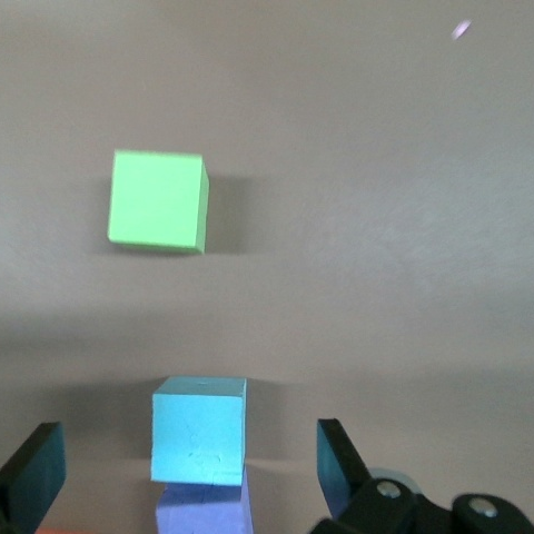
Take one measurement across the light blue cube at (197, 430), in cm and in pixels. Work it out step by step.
Actual size ≈ 6.0 cm
Edge pixels: (152, 429), (243, 432)
Apparent size = √((243 − 152)² + (432 − 429)²) = 91 px
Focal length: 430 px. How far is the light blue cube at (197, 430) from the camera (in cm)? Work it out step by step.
Depth = focal length × actual size / apparent size = 430 × 6.0 / 91 = 28.4 cm
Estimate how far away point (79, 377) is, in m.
0.35
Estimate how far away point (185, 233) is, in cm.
28.8
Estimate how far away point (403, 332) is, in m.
0.33
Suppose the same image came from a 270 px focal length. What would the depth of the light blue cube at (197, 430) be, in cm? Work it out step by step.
Depth = focal length × actual size / apparent size = 270 × 6.0 / 91 = 17.8 cm
